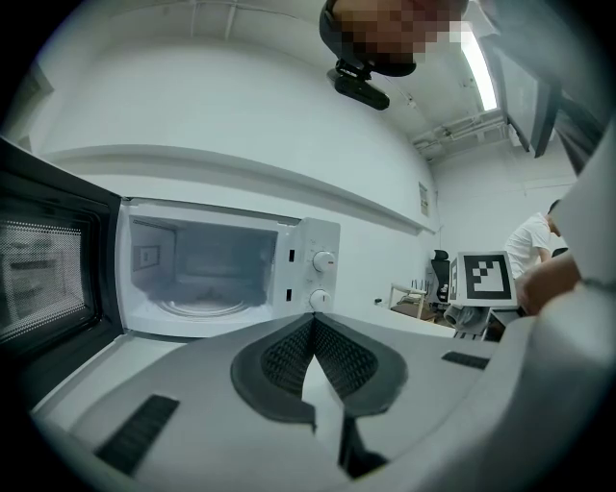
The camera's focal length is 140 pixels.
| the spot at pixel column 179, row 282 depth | 0.4 m |
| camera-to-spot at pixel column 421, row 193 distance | 2.0 m |
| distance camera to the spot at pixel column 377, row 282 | 1.6 m |
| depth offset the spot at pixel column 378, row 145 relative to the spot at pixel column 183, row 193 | 0.7 m |
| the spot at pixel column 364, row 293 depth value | 1.5 m |
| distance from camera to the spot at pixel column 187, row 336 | 0.2 m |
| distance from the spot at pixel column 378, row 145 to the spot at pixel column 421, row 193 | 1.2 m |
